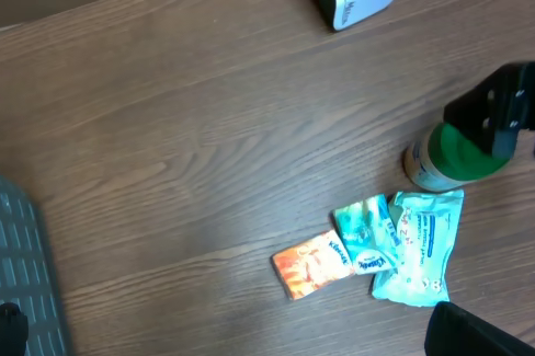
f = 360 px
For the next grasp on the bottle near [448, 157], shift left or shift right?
right
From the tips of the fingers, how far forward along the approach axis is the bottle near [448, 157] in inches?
~9.4 inches
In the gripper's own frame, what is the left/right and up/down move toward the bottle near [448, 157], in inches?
right: 8.5 inches and down: 1.5 inches
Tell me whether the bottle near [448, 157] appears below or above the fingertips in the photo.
above
